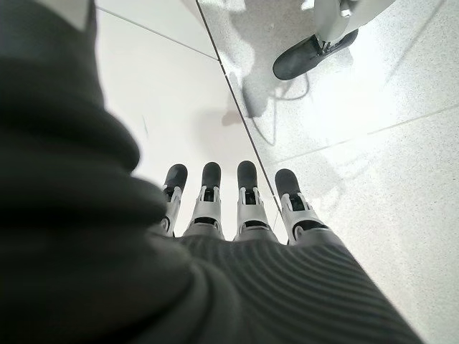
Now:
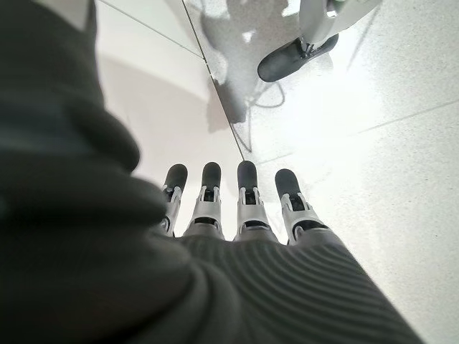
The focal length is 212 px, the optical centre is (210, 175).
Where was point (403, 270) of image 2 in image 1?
[427, 273]
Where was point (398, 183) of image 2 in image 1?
[423, 182]
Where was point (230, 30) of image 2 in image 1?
[245, 29]
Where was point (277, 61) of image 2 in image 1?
[292, 58]
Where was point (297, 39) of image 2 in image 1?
[314, 36]
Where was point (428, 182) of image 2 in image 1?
[455, 182]
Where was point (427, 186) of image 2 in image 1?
[455, 186]
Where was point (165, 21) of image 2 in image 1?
[179, 27]
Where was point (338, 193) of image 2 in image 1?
[357, 193]
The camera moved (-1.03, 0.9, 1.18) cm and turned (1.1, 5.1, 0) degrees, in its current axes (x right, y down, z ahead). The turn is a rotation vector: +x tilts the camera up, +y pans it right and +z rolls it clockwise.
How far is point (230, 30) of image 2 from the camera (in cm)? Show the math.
In image 1: (245, 29)
Lens distortion: small
Without the rotation = (245, 29) rotated by (-1.1, -5.1, 0) degrees = (226, 36)
Shift in y = 36 - 30 = 6 px, too small to triangulate
Estimated depth ≈ 53.7 cm
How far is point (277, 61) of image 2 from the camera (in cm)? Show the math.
In image 1: (292, 58)
Lens distortion: small
Without the rotation = (292, 58) rotated by (-1.1, -5.1, 0) degrees = (270, 67)
Shift in x = 270 - 277 = -7 px, too small to triangulate
Estimated depth ≈ 50.6 cm
